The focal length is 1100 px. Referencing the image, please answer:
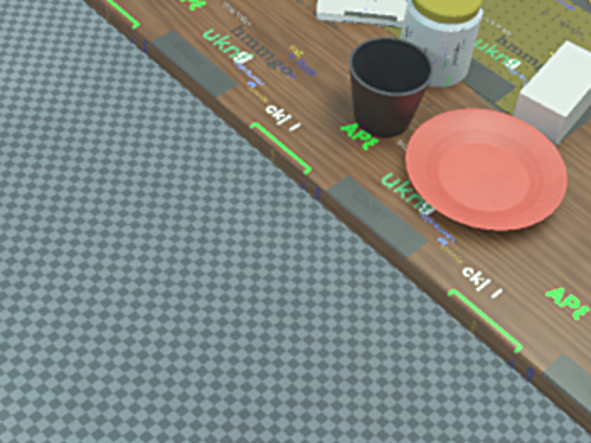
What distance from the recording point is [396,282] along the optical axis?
2.062 m

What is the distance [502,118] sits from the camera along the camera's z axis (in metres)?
1.179

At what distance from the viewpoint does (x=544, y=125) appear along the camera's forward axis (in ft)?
3.837

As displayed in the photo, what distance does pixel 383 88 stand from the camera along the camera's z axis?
120.1 centimetres

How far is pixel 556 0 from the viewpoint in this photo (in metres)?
1.343

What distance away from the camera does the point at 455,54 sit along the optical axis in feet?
3.889

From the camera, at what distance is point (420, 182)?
3.651ft

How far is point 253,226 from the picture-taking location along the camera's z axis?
2125 mm

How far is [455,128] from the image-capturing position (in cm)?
117.2
